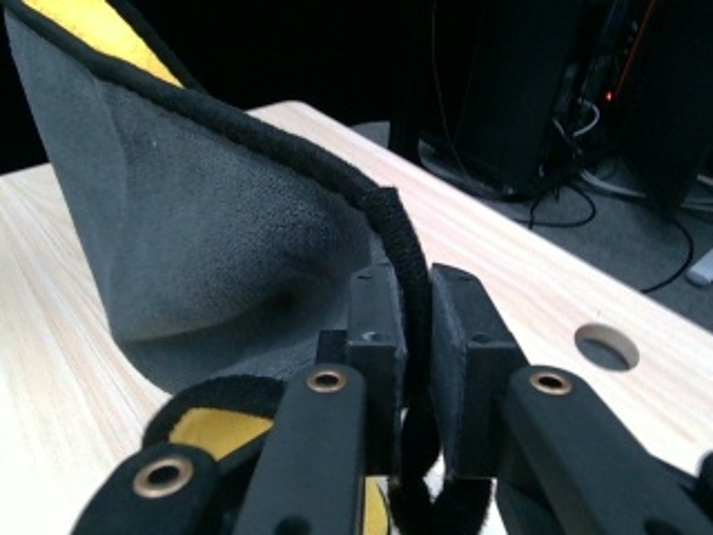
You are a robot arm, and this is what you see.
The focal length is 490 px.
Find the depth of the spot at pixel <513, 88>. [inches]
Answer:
63.7 inches
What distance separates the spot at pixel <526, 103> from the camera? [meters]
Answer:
1.604 meters
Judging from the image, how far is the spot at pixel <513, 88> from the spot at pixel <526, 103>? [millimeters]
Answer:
71 millimeters
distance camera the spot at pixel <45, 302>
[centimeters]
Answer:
39.2 centimeters
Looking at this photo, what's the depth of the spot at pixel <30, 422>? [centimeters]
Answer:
31.1 centimeters
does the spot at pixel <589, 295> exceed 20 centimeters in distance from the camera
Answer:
yes
